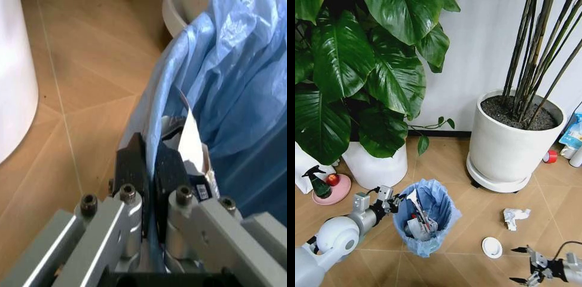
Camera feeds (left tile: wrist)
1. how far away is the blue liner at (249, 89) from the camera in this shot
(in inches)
7.4 in
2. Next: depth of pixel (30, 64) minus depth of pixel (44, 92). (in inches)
-3.5 in
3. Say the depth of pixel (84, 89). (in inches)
20.1 in
